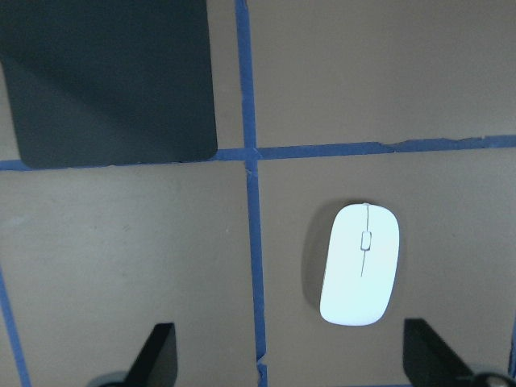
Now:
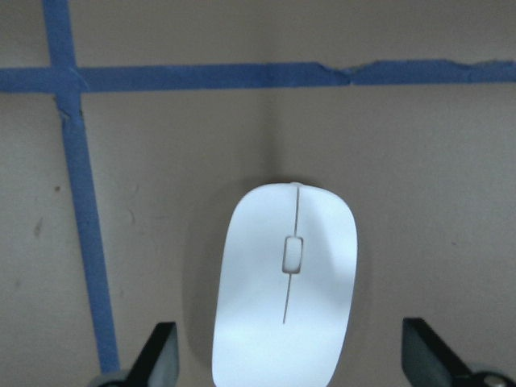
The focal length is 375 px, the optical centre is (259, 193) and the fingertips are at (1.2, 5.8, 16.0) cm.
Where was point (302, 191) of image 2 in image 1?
[370, 208]
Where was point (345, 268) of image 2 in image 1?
[393, 247]
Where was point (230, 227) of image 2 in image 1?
[333, 227]
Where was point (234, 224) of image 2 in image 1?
[334, 225]
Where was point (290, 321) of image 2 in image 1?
[364, 275]
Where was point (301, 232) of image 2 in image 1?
[370, 229]
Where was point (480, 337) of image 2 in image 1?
[471, 289]
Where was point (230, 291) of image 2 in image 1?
[333, 259]
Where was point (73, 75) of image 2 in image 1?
[255, 151]
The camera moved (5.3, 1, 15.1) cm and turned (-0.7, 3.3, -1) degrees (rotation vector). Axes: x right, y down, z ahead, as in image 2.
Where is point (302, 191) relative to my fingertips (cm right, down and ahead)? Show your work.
In image 1: (370, 208)
Lens distortion: small
With the camera's turn undone = (370, 208) rotated by (0.7, -3.3, 1) degrees = (347, 205)
Parallax in x = 347 − 302 = 45 px
Pixels from centre = 347 − 259 = 88 px
Depth = (focal length × move right − pixels from centre × move ahead) / parallax = (375 × 5.3 − 88 × 15.1) / 45 = (1987.5 − 1328.8) / 45 = 658.7 / 45 = 14.6 cm
Right of the camera = (x − centre x) × depth / focal length = (302 − 259) × 14.6 / 375 = 1.7 cm
Down from the camera = (y − centre y) × depth / focal length = (191 − 193) × 14.6 / 375 = -0.1 cm
From the fingertips = (right, down, depth) − fingertips = (1.7, -0.1, 14.6) − (1.2, 5.8, 16.0) = (0.5, -5.9, -1.4) cm
Is that point where the fingertips would close? no
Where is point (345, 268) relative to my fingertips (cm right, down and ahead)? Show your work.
In image 1: (393, 247)
Lens distortion: small
With the camera's turn undone = (393, 247) rotated by (0.7, -3.3, 1) degrees = (368, 243)
Parallax in y = 243 − 268 = -25 px
Pixels from centre = 243 − 193 = 50 px
Depth = (focal length × move down − pixels from centre × move ahead) / parallax = (375 × 1 − 50 × 15.1) / (-25) = (375 − 755) / (-25) = -380 / (-25) = 15.2 cm
Right of the camera = (x − centre x) × depth / focal length = (345 − 259) × 15.2 / 375 = 3.5 cm
Down from the camera = (y − centre y) × depth / focal length = (268 − 193) × 15.2 / 375 = 3.0 cm
From the fingertips = (right, down, depth) − fingertips = (3.5, 3.0, 15.2) − (1.2, 5.8, 16.0) = (2.3, -2.8, -0.8) cm
Is that point where the fingertips would close? no
